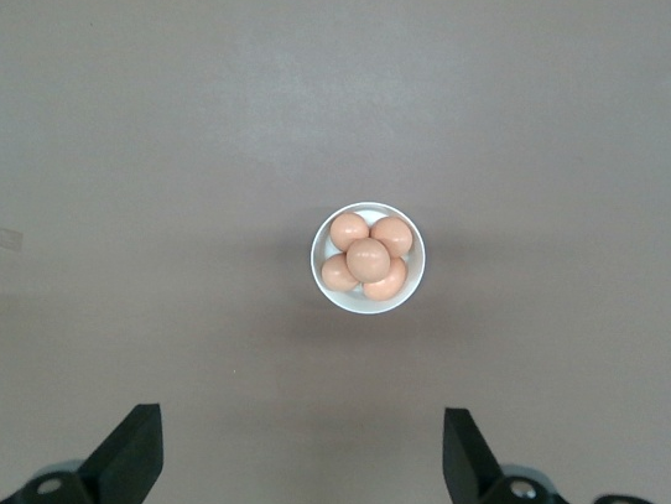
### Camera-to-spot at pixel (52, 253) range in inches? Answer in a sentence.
Along the camera's viewing axis, the spot at pixel (52, 253) is 22 in out.

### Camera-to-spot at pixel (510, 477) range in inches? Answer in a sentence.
Along the camera's viewing axis, the spot at pixel (510, 477) is 4 in out.

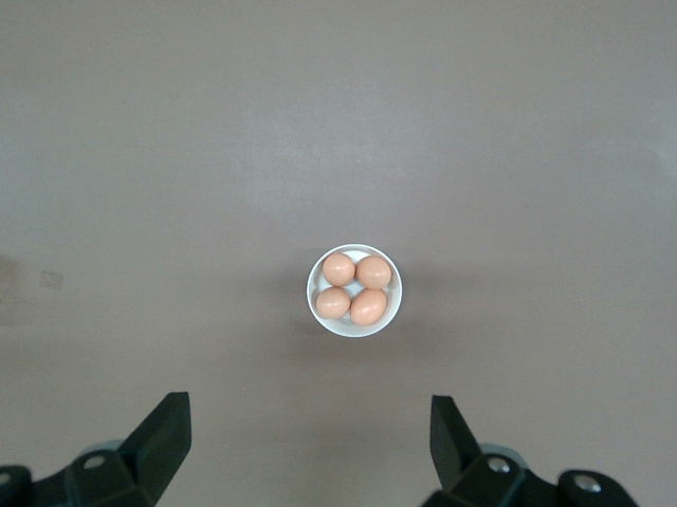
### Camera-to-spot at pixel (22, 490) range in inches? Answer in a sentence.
Along the camera's viewing axis, the spot at pixel (22, 490) is 4 in out.

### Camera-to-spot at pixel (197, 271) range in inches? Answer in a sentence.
Along the camera's viewing axis, the spot at pixel (197, 271) is 22 in out.

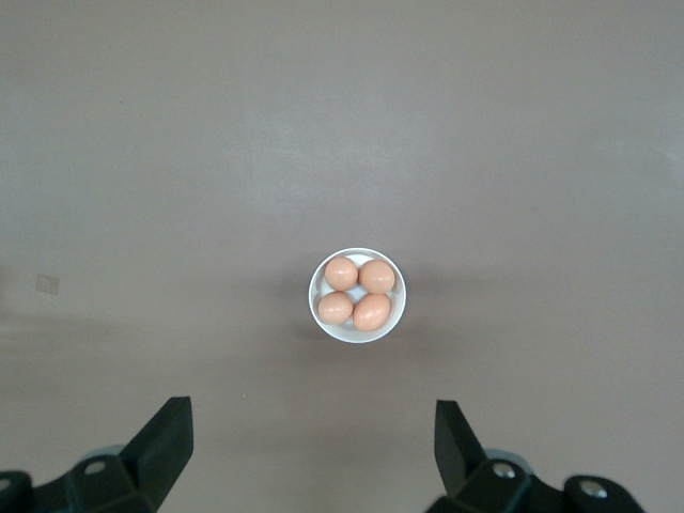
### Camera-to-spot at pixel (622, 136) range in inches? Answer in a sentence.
Along the camera's viewing axis, the spot at pixel (622, 136) is 21 in out.

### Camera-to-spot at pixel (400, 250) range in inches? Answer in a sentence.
Along the camera's viewing axis, the spot at pixel (400, 250) is 22 in out.

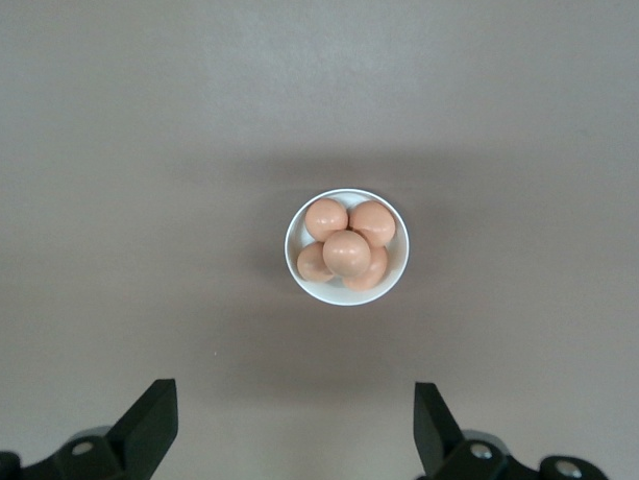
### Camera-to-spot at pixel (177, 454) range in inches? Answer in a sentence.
Along the camera's viewing axis, the spot at pixel (177, 454) is 21 in out.

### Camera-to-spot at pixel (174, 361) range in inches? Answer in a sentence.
Along the camera's viewing axis, the spot at pixel (174, 361) is 19 in out.

